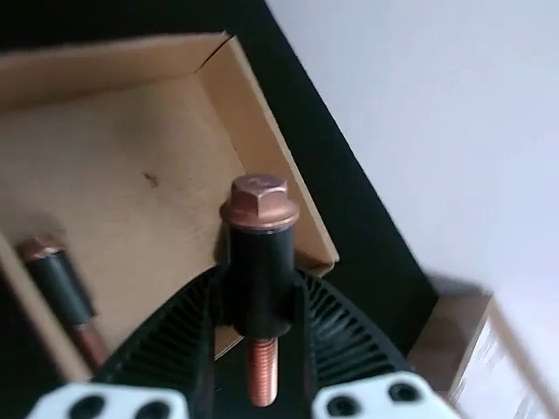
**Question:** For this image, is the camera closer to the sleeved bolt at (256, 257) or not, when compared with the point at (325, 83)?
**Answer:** Yes.

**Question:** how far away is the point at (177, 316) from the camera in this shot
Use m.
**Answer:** 0.103 metres.

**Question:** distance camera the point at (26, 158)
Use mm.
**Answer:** 215 millimetres.

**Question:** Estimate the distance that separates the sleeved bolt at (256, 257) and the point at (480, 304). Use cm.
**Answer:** 33.6 centimetres.

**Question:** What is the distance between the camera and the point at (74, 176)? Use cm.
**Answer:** 22.5 centimetres.

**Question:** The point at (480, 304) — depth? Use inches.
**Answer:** 14.6 inches.

